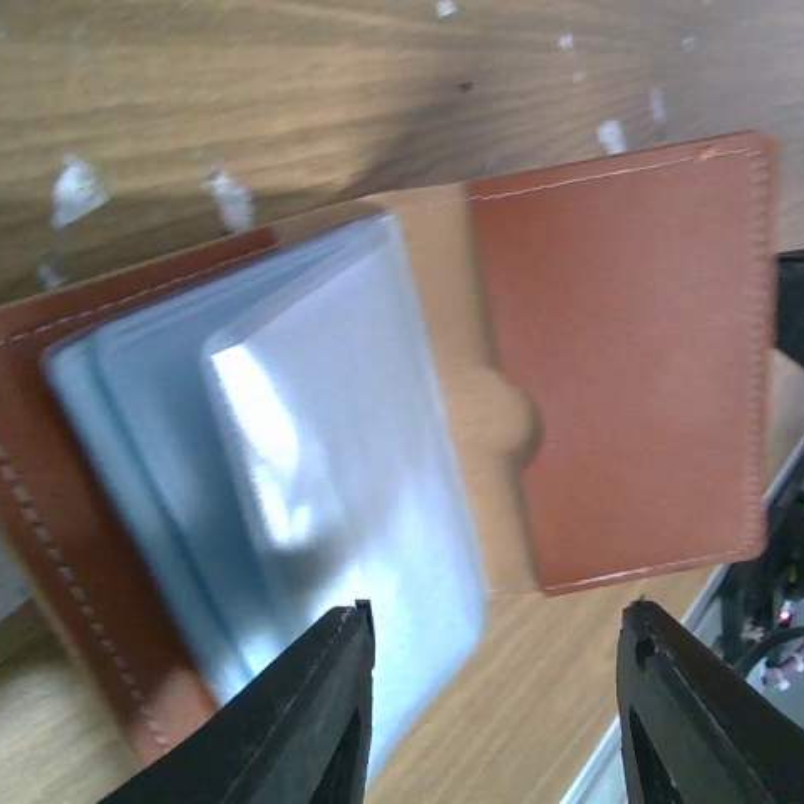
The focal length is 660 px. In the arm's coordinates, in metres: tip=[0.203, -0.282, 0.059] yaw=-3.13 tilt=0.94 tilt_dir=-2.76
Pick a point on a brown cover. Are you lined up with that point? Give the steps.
Brown cover: pixel (29, 476)
Spot straight below the gripper: (354, 591)
Gap right in the image ≈ -0.043 m
Gap up in the image ≈ 0.027 m
Image right, in the arm's axes = (cos(yaw), sin(yaw)) = (cos(-3.13), sin(-3.13)) = (-1.000, -0.012)
Image up, in the arm's axes = (-sin(yaw), cos(yaw)) = (0.012, -1.000)
Move = gap right × image right + gap up × image up = -0.043 × (-1.000, -0.012) + 0.027 × (0.012, -1.000) = (0.043, -0.026) m
Target = tip + move = (0.203, -0.282) + (0.043, -0.026) = (0.246, -0.308) m
Length of the move = √(0.043² + (-0.026)²) = 0.050 m
Lined up (within 0.02 m)? 0.050 ≥ 0.02, so no
